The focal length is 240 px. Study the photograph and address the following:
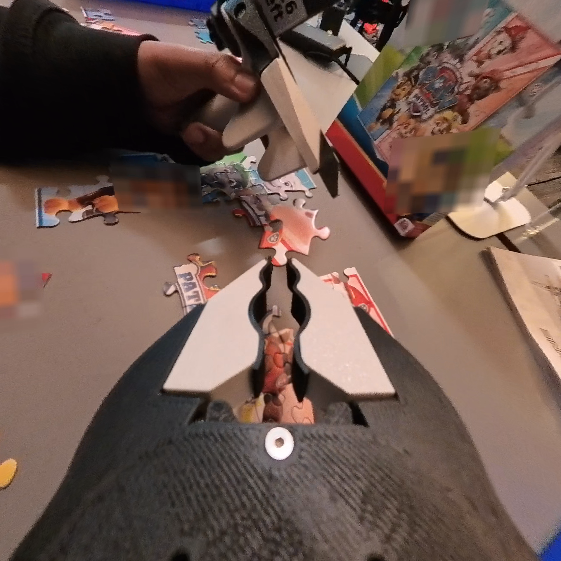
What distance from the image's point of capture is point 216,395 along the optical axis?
0.064 meters

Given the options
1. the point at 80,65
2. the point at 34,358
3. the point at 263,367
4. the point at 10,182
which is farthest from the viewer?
the point at 10,182

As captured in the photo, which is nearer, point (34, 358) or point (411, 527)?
point (411, 527)

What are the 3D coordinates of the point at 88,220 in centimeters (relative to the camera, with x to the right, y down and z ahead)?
(-16.1, -5.1, 19.8)

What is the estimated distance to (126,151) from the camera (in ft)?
0.800

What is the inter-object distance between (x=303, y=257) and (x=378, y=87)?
8.33 inches

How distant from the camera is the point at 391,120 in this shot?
0.827 feet

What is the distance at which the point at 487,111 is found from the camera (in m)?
0.195

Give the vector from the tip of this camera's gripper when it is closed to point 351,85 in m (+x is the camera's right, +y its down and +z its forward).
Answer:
(0.136, -0.360, 0.299)

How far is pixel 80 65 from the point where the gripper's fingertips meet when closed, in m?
0.209

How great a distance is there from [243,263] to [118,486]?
6.94 inches

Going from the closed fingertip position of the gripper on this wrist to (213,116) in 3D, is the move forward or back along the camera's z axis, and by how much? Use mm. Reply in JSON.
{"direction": "forward", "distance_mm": 36}

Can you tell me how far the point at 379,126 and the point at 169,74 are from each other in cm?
21.2

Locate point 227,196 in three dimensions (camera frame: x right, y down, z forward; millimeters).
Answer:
(-55, -87, 245)

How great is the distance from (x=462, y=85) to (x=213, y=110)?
21.6cm

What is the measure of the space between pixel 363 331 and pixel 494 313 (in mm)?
259

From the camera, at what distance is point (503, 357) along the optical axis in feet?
0.736

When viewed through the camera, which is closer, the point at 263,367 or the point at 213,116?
the point at 263,367

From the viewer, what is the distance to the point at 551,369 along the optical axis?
0.228 meters

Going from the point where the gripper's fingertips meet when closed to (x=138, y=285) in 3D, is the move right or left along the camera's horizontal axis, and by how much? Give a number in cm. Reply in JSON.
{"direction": "left", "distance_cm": 10.9}

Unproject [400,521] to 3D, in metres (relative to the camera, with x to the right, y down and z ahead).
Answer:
(0.020, 0.041, 0.040)

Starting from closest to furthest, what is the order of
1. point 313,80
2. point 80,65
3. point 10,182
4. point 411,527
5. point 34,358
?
point 411,527, point 34,358, point 80,65, point 10,182, point 313,80

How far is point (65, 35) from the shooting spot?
171mm

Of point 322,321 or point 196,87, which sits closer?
point 322,321

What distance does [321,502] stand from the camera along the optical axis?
0.042 m

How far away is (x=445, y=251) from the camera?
28.0cm

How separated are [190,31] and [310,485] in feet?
2.016
